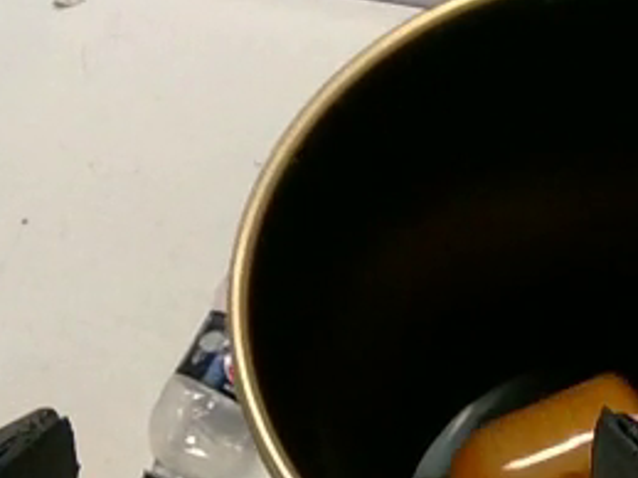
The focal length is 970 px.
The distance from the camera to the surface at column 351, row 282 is 34.9 centimeters.
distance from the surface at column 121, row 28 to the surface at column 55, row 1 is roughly 7.9 centimeters
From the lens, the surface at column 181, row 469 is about 52.2 centimeters away.
